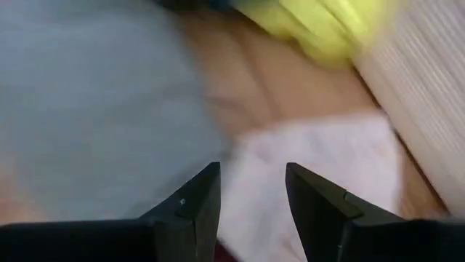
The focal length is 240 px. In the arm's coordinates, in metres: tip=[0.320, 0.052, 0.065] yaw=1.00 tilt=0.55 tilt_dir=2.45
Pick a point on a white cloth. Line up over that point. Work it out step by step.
White cloth: at (312, 145)
Spot straight below the gripper: (243, 174)
Offset right in the picture ≈ 0.059 m
Offset up in the picture ≈ 0.023 m
Picture right, in the arm's axes = (cos(yaw), sin(yaw)) = (cos(1.00), sin(1.00)) = (0.540, 0.841)
Picture up, in the arm's axes = (-sin(yaw), cos(yaw)) = (-0.841, 0.540)
Move = offset right × picture right + offset up × picture up = 0.059 × (0.540, 0.841) + 0.023 × (-0.841, 0.540) = (0.013, 0.062) m
New position = tip + move = (0.320, 0.052) + (0.013, 0.062) = (0.333, 0.114) m
Length of the move = √(0.013² + 0.062²) = 0.063 m
Lined up to begin with (within 0.02 m)? 0.063 ≥ 0.02, so no
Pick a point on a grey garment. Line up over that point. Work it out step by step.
Grey garment: at (95, 109)
Spot straight below the gripper: (243, 174)
Offset right in the picture ≈ -0.092 m
Offset up in the picture ≈ 0.036 m
Picture right, in the arm's axes = (cos(yaw), sin(yaw)) = (cos(1.00), sin(1.00)) = (0.540, 0.841)
Picture up, in the arm's axes = (-sin(yaw), cos(yaw)) = (-0.841, 0.540)
Move = offset right × picture right + offset up × picture up = -0.092 × (0.540, 0.841) + 0.036 × (-0.841, 0.540) = (-0.080, -0.058) m
New position = tip + move = (0.320, 0.052) + (-0.080, -0.058) = (0.240, -0.006) m
Length of the move = √((-0.080)² + (-0.058)²) = 0.099 m
Lined up to begin with (within 0.02 m)? 0.099 ≥ 0.02, so no
